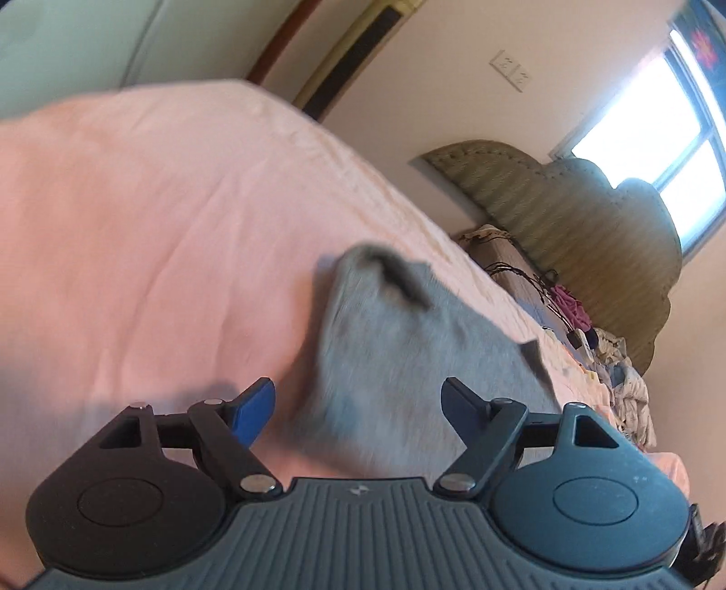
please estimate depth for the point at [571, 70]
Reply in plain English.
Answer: Looks like 93.0 cm.
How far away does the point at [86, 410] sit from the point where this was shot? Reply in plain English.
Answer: It's roughly 11.5 cm from the lens.
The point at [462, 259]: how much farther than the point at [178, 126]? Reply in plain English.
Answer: Roughly 32.2 cm.
